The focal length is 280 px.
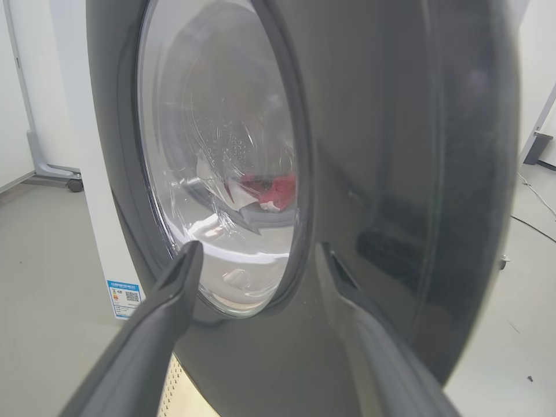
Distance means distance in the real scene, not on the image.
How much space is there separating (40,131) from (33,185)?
0.200 metres

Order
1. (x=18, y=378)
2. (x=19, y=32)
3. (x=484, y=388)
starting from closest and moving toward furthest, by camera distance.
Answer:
(x=18, y=378)
(x=484, y=388)
(x=19, y=32)

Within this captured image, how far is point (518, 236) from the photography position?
124.3cm

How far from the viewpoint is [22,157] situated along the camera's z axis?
3.051ft

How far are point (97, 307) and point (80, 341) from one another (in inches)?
3.19

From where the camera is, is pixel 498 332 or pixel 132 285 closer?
pixel 132 285

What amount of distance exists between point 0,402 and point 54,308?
0.597ft

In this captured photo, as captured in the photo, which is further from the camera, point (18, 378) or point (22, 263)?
point (22, 263)

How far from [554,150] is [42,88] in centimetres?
344.0

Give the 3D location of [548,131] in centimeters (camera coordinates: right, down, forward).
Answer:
(228.0, -64.9, 239.8)

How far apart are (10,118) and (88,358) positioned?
87.6 cm

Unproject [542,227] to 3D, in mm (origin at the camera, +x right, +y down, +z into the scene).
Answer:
(1268, 90, 1351)

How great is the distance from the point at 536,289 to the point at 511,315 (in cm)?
24.0

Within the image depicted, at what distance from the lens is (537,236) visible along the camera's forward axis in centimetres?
127.8

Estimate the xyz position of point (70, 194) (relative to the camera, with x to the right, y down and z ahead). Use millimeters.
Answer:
(-702, -49, 909)

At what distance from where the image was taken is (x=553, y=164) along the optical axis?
2390 mm

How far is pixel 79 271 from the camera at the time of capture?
2.027 ft

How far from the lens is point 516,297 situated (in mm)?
888

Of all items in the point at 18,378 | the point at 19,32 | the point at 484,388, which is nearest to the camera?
the point at 18,378

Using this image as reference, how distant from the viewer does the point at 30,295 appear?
0.527m

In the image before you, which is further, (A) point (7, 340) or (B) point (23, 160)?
(B) point (23, 160)

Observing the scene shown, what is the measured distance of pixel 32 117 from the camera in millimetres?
929

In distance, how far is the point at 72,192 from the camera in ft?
3.029
